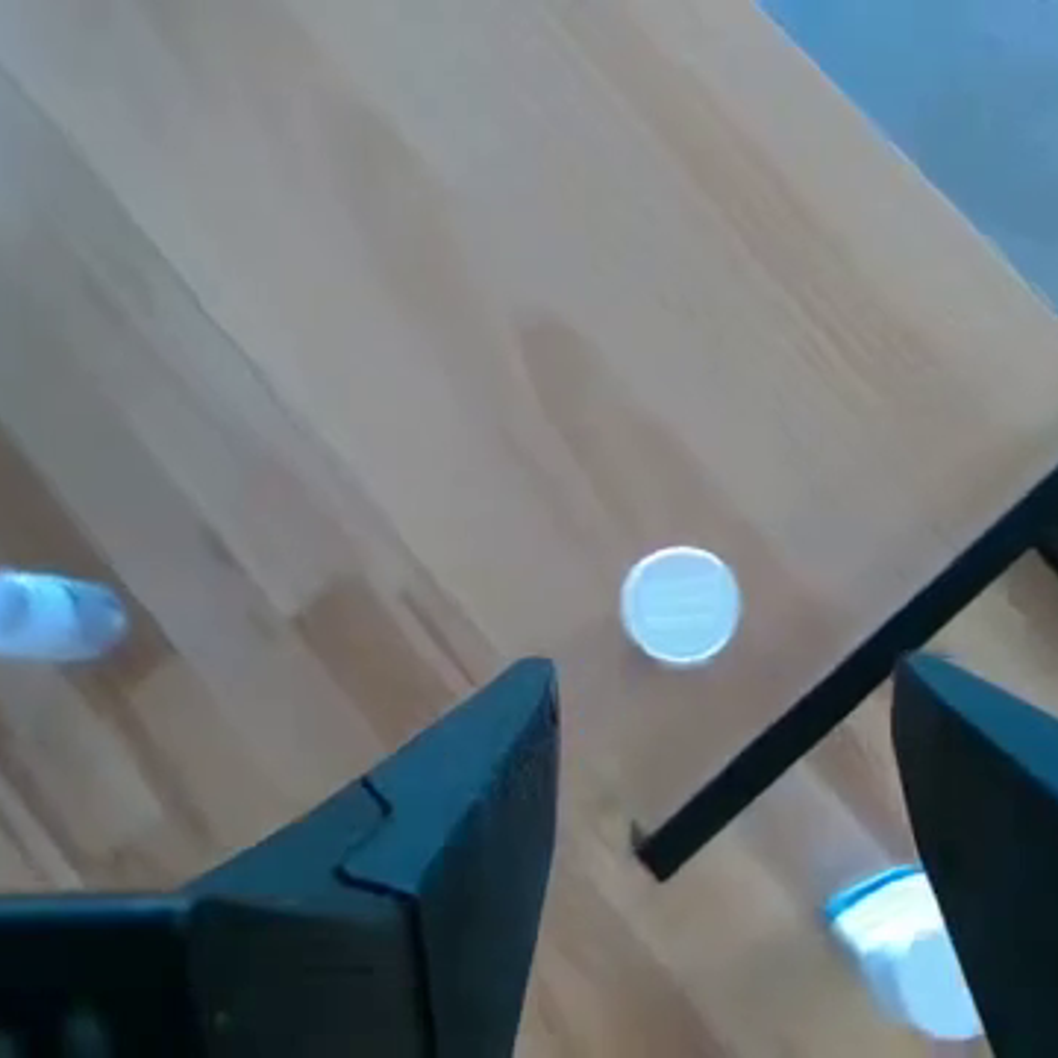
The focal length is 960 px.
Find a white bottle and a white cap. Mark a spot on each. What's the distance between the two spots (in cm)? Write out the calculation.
White bottle: at (33, 615), depth: about 35.6 cm
White cap: at (680, 601), depth: about 21.5 cm
Difference in the image plane: about 24.0 cm
Depth difference = 35.6 - 21.5 = 14.1 cm
Total distance = sqrt(difference in the image plane^2 + depth difference^2) = sqrt(24.0^2 + 14.1^2) = 27.8 cm
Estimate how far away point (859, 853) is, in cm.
41.2
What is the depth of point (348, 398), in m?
0.28
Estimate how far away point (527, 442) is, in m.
0.28
